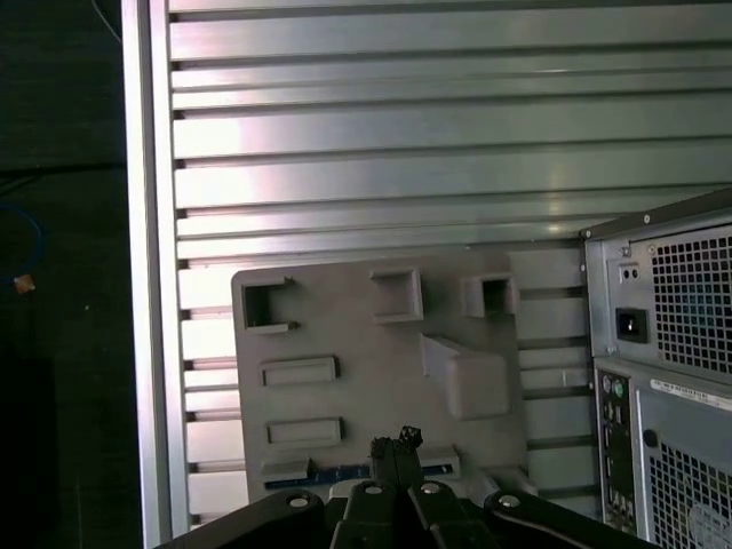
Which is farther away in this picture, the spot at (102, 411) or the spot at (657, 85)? spot at (102, 411)
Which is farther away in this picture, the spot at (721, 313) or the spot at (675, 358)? spot at (675, 358)
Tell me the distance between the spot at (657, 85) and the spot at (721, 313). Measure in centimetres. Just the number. 22.2
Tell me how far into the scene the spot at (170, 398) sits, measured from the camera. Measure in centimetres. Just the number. 35.0
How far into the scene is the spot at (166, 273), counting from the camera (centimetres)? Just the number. 35.3
